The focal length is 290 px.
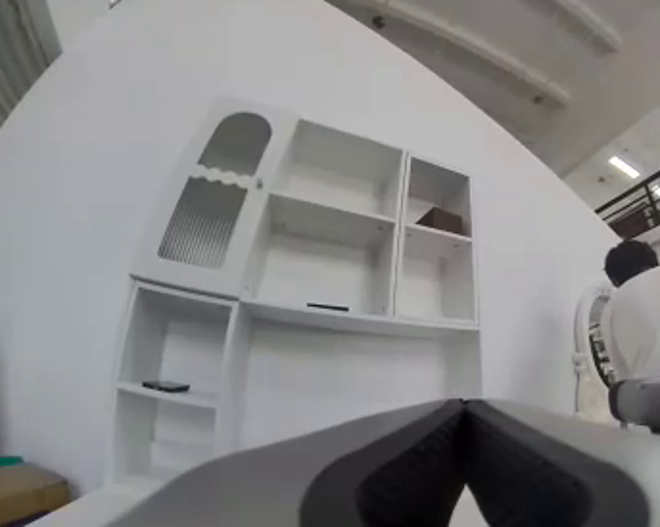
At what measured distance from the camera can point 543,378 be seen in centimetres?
96.8

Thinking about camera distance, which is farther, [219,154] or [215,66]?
[215,66]

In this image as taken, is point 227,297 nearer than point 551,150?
Yes

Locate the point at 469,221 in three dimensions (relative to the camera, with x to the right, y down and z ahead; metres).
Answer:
(0.479, -0.154, 0.928)

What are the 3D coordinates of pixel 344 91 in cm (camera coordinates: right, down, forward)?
(2.5, -88.3, 139.9)

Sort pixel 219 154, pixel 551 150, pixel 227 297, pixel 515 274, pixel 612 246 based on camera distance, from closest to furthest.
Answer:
pixel 227 297 → pixel 219 154 → pixel 515 274 → pixel 612 246 → pixel 551 150

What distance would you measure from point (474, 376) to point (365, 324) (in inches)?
14.35

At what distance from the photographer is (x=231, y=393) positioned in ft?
2.42

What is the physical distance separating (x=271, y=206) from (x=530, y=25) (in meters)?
5.32

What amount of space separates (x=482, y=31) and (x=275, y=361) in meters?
5.46

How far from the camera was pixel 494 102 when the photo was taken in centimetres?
443.7

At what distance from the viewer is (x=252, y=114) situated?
3.046ft

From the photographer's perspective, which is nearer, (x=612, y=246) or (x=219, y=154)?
(x=219, y=154)

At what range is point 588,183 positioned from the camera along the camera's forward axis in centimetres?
414.2

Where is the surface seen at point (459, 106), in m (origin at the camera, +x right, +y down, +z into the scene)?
(0.759, -1.030, 1.583)

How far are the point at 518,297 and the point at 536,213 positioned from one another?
1.998ft

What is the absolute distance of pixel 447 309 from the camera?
0.95 meters

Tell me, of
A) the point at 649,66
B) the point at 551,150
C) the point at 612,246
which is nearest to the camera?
the point at 612,246

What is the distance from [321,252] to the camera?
1.05 metres

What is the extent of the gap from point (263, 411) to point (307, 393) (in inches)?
5.52

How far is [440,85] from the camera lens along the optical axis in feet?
5.35

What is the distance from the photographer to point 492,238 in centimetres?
120.7

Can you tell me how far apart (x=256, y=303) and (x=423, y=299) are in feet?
1.94
